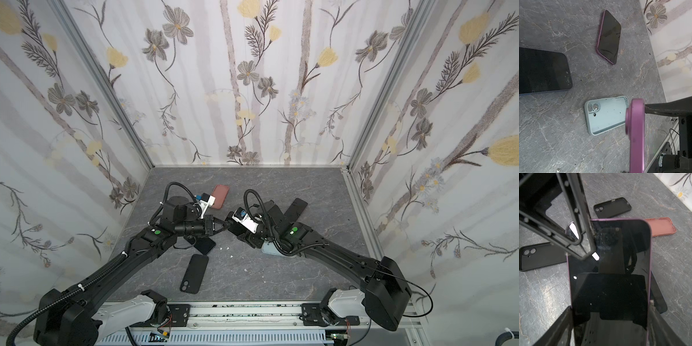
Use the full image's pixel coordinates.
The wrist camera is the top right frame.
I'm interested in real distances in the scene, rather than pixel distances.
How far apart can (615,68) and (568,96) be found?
0.567 feet

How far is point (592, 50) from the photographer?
0.39m

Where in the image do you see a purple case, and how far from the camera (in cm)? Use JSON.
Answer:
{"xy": [636, 144], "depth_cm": 6.9}

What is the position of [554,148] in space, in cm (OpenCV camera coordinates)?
(-8.5, 10.3, 26.5)

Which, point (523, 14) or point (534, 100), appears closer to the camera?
point (534, 100)

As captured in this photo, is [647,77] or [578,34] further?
[647,77]

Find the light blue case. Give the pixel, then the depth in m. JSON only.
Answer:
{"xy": [605, 115], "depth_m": 0.359}

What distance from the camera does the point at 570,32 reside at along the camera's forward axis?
13.77 inches

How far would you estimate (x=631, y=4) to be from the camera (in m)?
0.59

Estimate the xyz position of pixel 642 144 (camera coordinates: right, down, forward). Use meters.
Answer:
(0.019, 0.028, 0.069)

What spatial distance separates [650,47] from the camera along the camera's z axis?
0.64m

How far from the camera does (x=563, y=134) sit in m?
0.28

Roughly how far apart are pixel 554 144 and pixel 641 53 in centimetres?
44.6

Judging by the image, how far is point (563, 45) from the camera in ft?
1.08

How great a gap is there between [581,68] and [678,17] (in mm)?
554

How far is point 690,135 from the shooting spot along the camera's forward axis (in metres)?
0.16

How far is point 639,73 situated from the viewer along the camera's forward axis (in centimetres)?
52.2

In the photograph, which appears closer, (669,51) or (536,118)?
(536,118)

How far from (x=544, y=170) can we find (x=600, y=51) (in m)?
0.27
